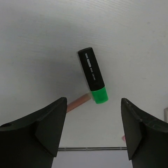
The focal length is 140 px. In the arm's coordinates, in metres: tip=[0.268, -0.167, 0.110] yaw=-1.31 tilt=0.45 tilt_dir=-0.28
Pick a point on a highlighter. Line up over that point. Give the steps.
Highlighter: at (92, 75)
Spot straight below the gripper: (82, 69)
Error right in the picture ≈ 0.016 m
Error up in the picture ≈ -0.010 m
Picture right, in the arm's axes = (cos(yaw), sin(yaw)) = (cos(-1.31), sin(-1.31)) = (0.258, -0.966)
Picture up, in the arm's axes = (-sin(yaw), cos(yaw)) = (0.966, 0.258)
Move = error right * picture right + error up * picture up = 0.016 * (0.258, -0.966) + (-0.010) * (0.966, 0.258) = (-0.006, -0.018) m
Goal = tip + move = (0.268, -0.167) + (-0.006, -0.018) = (0.262, -0.185) m
Length of the move = sqrt((-0.006)^2 + (-0.018)^2) = 0.019 m
Lined up before moving (within 0.02 m)? 0.019 < 0.02, so yes
